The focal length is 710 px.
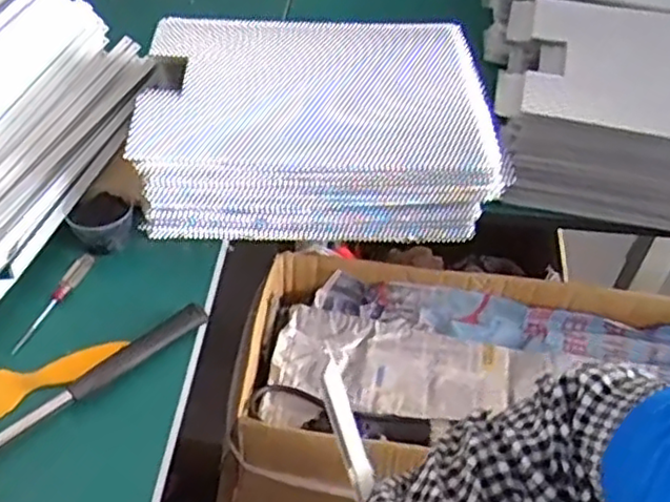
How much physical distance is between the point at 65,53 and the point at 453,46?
1.380 ft

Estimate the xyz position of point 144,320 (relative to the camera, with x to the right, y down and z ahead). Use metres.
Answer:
(-0.177, 0.065, 0.659)

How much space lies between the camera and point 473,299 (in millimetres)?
866

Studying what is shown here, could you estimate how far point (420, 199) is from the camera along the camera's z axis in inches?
26.90

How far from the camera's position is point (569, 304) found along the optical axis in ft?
2.794

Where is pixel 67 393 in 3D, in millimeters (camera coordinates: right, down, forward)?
(-215, 115, 569)

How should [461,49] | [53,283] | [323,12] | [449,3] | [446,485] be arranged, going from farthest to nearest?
[323,12]
[449,3]
[461,49]
[53,283]
[446,485]

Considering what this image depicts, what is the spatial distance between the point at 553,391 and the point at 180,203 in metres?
0.399

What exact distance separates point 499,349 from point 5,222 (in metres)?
0.547

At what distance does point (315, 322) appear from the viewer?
0.844 metres

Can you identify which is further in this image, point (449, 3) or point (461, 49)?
point (449, 3)

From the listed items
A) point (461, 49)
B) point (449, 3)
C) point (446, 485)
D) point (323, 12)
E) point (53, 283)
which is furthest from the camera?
point (323, 12)

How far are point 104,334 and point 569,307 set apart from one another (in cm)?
53.2

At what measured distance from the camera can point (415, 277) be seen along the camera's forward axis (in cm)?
87.0

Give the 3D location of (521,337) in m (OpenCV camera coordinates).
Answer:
(0.224, 0.105, 0.863)

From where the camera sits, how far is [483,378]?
81.3cm

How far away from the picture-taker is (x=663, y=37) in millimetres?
802

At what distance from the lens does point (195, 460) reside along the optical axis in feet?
4.010

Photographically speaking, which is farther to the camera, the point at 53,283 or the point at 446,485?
the point at 53,283

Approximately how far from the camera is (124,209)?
69.5 cm

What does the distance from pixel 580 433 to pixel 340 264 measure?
49.5cm

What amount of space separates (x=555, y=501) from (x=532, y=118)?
1.338 ft

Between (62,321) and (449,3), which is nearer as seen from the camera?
(62,321)
